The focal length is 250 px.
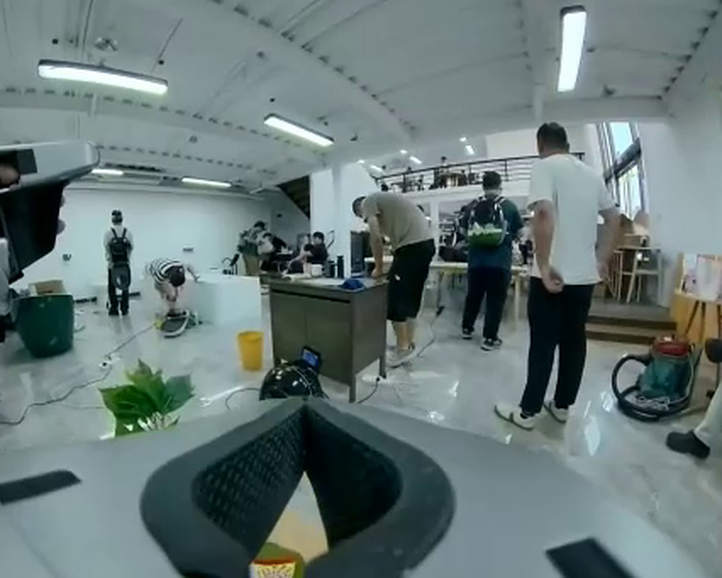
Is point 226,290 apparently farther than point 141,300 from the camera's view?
No

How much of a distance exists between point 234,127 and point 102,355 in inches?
137.95

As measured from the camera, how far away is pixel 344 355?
5.258 ft

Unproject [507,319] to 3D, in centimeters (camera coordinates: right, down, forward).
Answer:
(205.2, 43.5, 348.5)

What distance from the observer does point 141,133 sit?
8.243 ft

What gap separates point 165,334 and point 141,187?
3.909 metres

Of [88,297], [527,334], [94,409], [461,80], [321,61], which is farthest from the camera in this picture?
[88,297]

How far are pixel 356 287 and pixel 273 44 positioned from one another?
6.915ft

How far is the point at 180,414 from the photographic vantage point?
125.5 cm

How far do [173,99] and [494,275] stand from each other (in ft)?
13.339

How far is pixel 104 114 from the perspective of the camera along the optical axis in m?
1.627

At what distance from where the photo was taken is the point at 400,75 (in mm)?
2314

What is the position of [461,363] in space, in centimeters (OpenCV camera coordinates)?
(89.8, 65.5, 224.4)

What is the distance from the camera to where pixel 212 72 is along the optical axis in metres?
1.775

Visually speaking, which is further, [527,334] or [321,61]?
[527,334]

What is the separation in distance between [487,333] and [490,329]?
53mm

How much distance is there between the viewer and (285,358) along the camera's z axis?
1.917 m

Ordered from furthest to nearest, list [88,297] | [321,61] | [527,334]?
[88,297] → [527,334] → [321,61]

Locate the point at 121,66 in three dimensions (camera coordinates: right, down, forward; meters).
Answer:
(-2.131, -2.106, 1.218)

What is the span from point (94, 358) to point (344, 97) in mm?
3887

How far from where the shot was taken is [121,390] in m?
0.338

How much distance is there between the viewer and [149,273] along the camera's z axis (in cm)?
262.7

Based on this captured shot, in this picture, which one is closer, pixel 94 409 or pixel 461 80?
pixel 94 409
